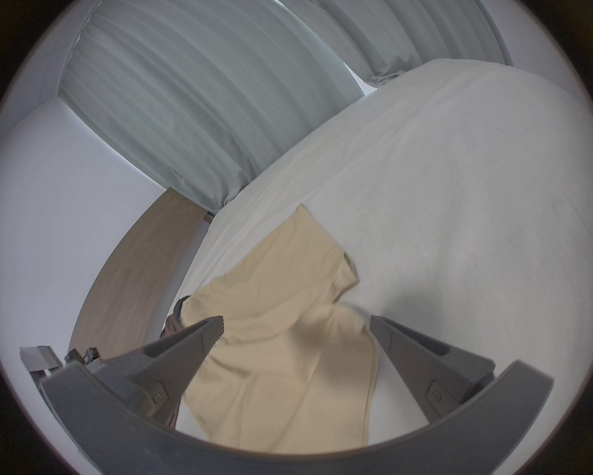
- Depth to pixel (310, 246), please.
- Approx. 0.264 meters.
- whats closer to the camera pixel (275, 200) or pixel (209, 323)
- Pixel (209, 323).
- From pixel (310, 246), how far is pixel (275, 200)?
- Approx. 0.297 meters.
- I'd like to know which is nearer the camera: pixel (256, 220) or pixel (289, 146).
- Pixel (256, 220).
- Let me know the depth of pixel (232, 177).
- Approx. 1.069 meters.
- Report the depth value at pixel (405, 201).
- Approx. 0.184 meters.
- Give me the direct distance from pixel (232, 177) to pixel (209, 323).
- Approx. 1.174 meters.
